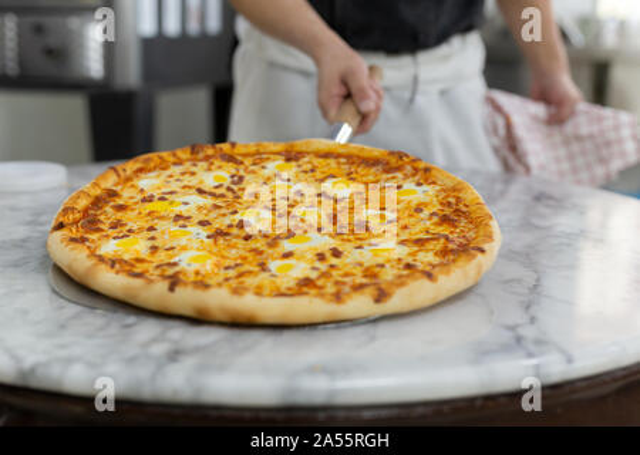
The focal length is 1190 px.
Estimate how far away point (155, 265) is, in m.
1.104
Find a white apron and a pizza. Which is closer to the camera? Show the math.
White apron: at (406, 113), depth ≈ 177.2 cm
Pizza: at (278, 233), depth ≈ 118.0 cm
Compare the depths: 118.0 < 177.2
Closer: pizza
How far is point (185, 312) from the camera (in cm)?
103.9
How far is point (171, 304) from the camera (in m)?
1.039
